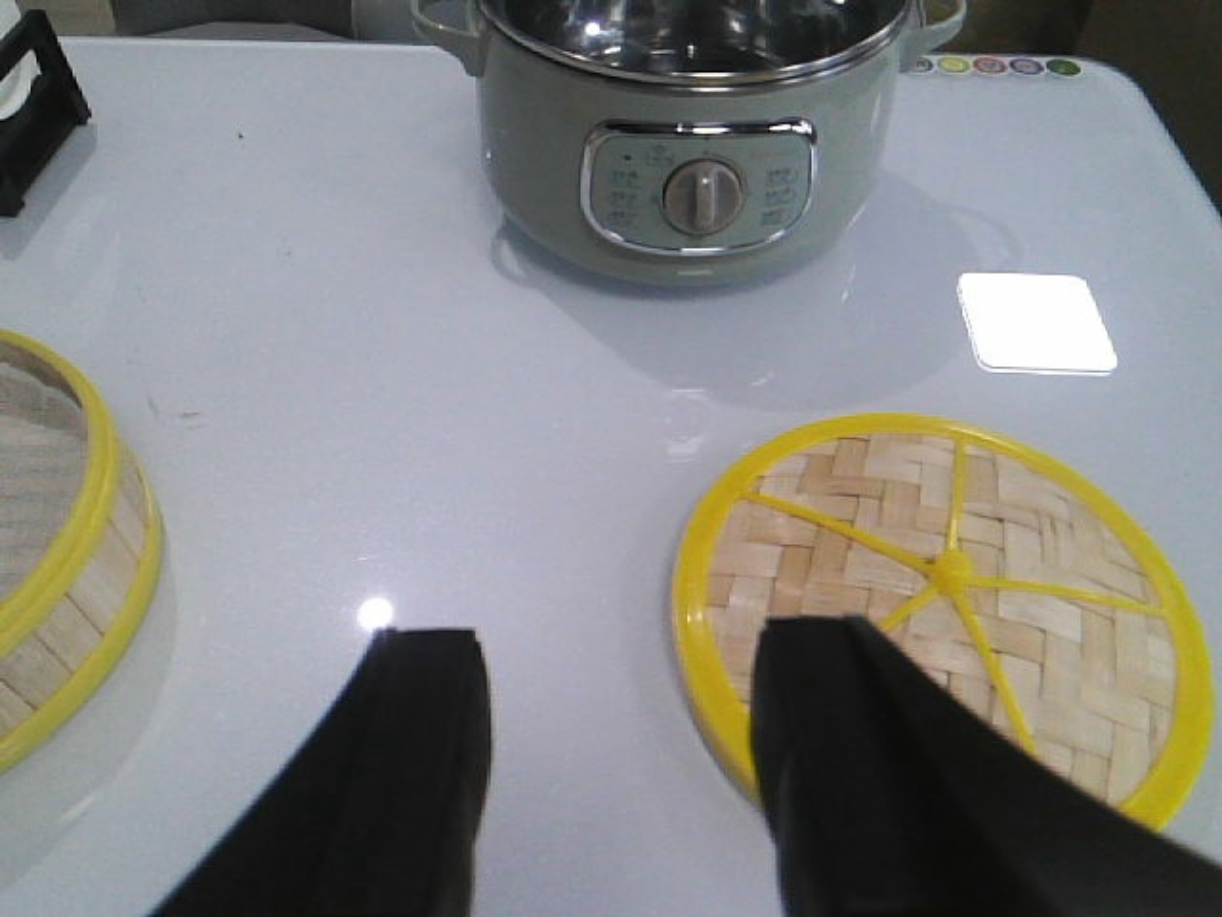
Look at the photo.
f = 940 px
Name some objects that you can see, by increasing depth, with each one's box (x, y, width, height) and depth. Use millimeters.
black plastic object: [155, 630, 336, 287]; 80 mm
black plastic object: [752, 619, 470, 298]; 84 mm
woven bamboo steamer lid: [0, 331, 162, 439]; 372 mm
woven bamboo steamer lid: [672, 415, 540, 412]; 388 mm
gray electric cooking pot: [411, 0, 555, 285]; 462 mm
black plastic object: [0, 10, 92, 206]; 647 mm

